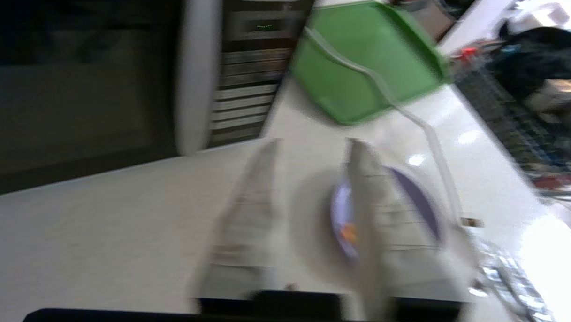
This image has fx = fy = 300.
nearer item, the plate at (343,216) vs the surface at (422,110) ... The plate at (343,216)
measured depth of the surface at (96,97) ... 27 cm
nearer the camera, the surface at (183,196) or the surface at (328,27) ... The surface at (183,196)
the surface at (436,82) camera range ... 71 cm
depth at the surface at (3,203) ... 34 cm
estimated depth of the surface at (125,180) ... 39 cm
measured distance the surface at (436,82) to the plate at (343,216) ... 45 cm
